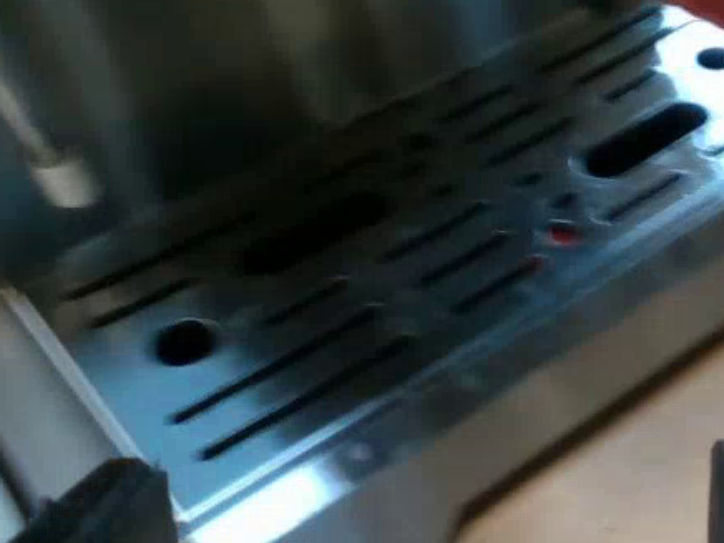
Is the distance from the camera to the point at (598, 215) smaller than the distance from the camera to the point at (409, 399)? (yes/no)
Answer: No
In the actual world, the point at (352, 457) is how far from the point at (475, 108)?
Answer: 16.2 cm
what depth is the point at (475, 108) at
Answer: 36.5 cm
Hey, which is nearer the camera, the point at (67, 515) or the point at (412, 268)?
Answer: The point at (67, 515)
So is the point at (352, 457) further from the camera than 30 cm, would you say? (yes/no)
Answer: No
